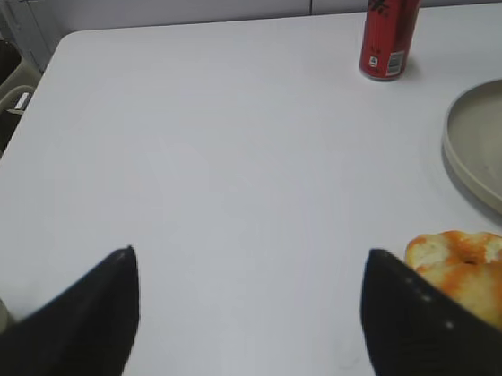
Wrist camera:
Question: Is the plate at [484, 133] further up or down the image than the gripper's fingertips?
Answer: In the image, the plate at [484, 133] appears further up.

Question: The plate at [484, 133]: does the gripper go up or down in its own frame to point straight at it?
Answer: In the gripper frame, pointing straight at the plate at [484, 133] requires the gripper to move down.

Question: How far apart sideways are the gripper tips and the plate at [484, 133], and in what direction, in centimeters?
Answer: Roughly 24.2 cm to the right for the plate at [484, 133].

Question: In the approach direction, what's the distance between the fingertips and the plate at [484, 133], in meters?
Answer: About 0.331 m along the axis.

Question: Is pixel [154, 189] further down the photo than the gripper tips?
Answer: No.

